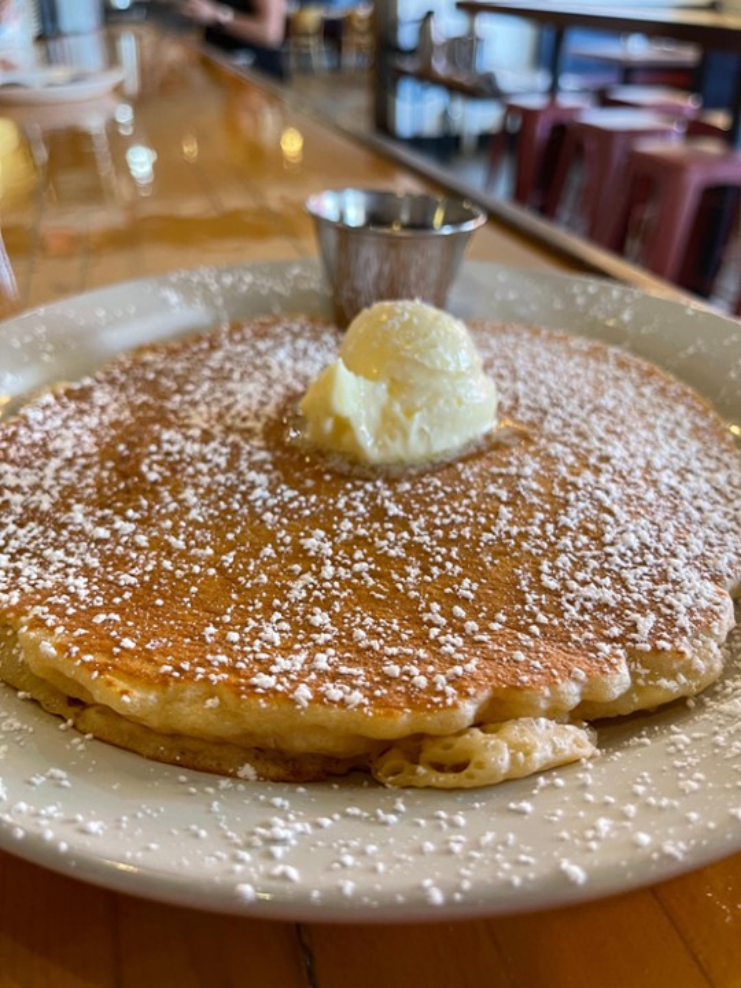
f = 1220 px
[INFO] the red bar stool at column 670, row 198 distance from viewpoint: 3.32m.
